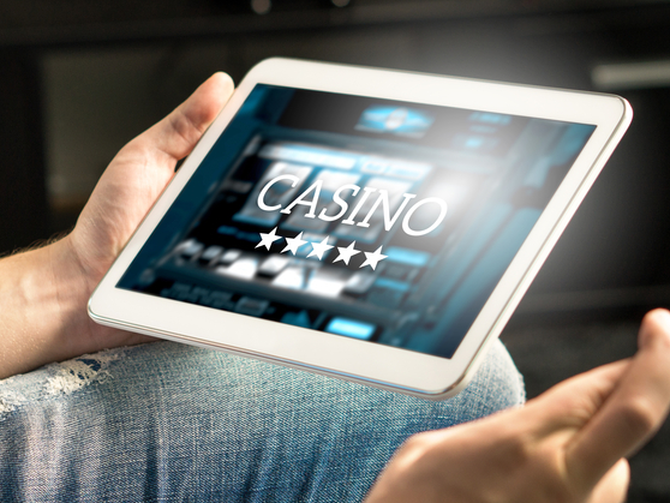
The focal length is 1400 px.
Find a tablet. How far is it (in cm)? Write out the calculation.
Position in the image: (363, 222)
Edge pixels: (94, 294), (627, 126)
Size in pixels = sqrt((627 - 94)^2 + (294 - 126)^2) = 559 px
Actual size: about 25.0 cm
Distance = focal length * actual size / size in pixels = 1400 * 25.0 / 559 = 62.6 cm
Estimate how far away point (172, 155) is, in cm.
70.0
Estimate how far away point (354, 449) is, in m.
0.63
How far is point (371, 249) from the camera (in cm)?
61.2
